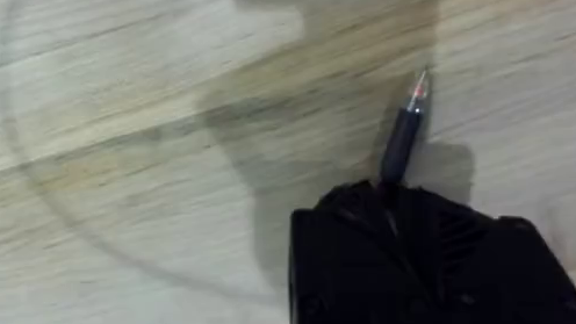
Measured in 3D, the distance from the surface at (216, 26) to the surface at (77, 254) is 13.9 cm.
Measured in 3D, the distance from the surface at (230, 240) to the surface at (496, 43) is 15.7 cm.
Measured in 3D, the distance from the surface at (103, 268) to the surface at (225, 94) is 11.5 cm.
